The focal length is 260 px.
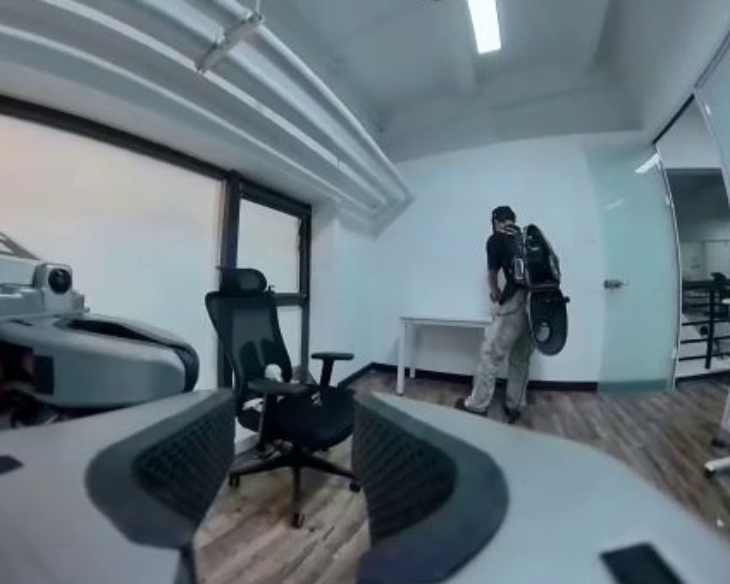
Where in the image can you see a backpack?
[541,260]

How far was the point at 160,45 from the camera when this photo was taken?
1.905 ft

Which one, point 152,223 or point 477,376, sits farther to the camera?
point 477,376

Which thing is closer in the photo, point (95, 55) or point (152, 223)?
point (95, 55)

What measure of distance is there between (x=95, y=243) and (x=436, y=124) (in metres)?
3.479

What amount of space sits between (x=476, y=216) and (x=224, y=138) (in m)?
2.513

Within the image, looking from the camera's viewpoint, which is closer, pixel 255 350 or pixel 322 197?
pixel 255 350

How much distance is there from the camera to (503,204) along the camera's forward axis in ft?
8.535

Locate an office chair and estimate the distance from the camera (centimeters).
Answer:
(284, 419), 97.8 centimeters

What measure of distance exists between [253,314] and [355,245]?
1.631m

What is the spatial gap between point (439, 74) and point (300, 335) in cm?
314.8

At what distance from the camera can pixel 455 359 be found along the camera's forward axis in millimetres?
2861

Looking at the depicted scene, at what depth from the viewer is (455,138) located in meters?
2.762

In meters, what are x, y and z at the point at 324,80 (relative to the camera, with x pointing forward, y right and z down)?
(1.941, -0.273, -1.945)

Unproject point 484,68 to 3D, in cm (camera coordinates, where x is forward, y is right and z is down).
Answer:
(225.8, 146.8, -234.3)

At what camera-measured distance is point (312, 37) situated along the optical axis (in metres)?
1.678

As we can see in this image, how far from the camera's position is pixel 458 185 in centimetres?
277.9

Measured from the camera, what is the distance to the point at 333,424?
99.9 centimetres

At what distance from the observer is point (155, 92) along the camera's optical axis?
2.382 feet
